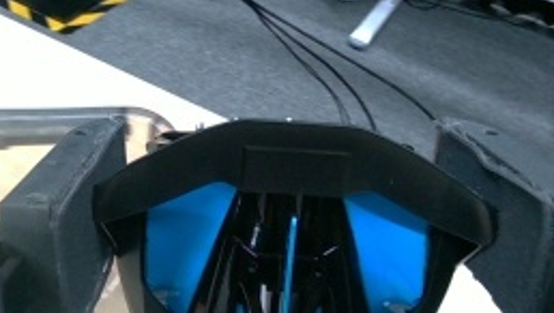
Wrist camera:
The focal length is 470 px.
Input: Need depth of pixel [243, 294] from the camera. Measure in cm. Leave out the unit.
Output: 8.4
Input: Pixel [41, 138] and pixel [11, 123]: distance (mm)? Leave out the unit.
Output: 21
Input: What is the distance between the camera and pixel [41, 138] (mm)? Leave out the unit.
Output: 288
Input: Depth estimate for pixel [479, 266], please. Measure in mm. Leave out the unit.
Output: 84
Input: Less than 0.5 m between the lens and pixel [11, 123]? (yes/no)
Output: Yes
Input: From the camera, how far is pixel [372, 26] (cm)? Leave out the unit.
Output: 174.9
